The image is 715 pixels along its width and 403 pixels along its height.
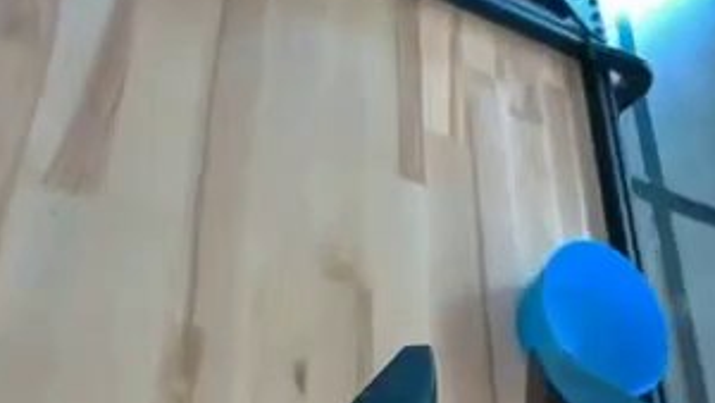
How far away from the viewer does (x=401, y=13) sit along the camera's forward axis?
0.672 metres

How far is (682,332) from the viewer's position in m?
2.025

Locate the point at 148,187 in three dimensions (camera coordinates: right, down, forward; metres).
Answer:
(-0.124, -0.008, 0.480)

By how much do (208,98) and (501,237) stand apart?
0.240 metres

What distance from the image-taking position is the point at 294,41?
0.595 meters

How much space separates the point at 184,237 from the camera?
1.557 feet

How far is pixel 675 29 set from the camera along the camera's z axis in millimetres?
2812

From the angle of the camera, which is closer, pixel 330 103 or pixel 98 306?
pixel 98 306

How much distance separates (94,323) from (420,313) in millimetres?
210

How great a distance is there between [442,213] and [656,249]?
1.759m

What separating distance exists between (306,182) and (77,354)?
0.190 m

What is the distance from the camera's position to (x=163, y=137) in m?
0.502

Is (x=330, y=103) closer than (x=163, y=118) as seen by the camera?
No

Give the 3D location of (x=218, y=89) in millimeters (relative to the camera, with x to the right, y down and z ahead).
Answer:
(-92, -74, 540)

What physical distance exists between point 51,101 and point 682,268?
2033mm

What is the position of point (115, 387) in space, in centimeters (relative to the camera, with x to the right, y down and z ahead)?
(-12.6, 9.8, 41.3)

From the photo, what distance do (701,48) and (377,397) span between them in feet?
10.140

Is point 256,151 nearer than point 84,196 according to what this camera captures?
No

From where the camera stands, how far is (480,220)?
0.597 meters

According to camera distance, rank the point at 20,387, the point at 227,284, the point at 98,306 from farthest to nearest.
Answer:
the point at 227,284 → the point at 98,306 → the point at 20,387

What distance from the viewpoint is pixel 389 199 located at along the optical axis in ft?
1.847

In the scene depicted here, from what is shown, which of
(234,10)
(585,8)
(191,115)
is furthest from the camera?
(585,8)

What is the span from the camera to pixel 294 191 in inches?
20.79
